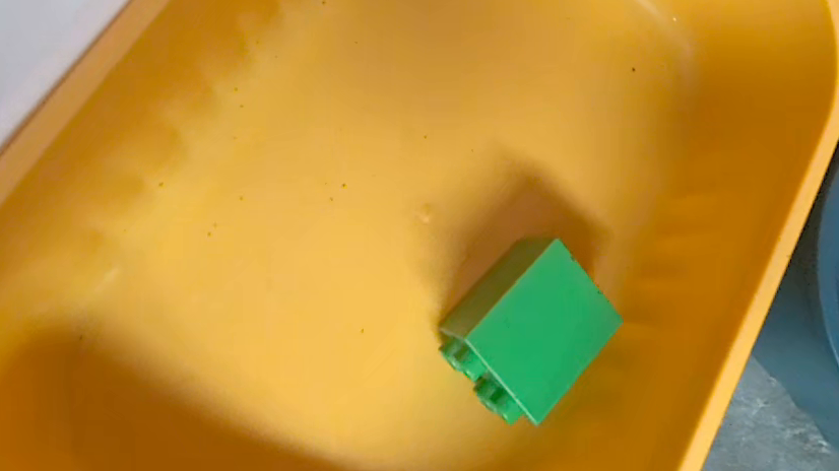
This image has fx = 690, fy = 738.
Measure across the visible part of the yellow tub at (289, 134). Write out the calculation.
True size: about 16.6 cm
Edges: (40, 109), (726, 408)
Size in pixels = sqrt((726 - 40)^2 + (408 - 109)^2) = 748 px
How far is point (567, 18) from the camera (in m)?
0.25
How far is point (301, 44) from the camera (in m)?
0.22
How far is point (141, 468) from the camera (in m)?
0.18
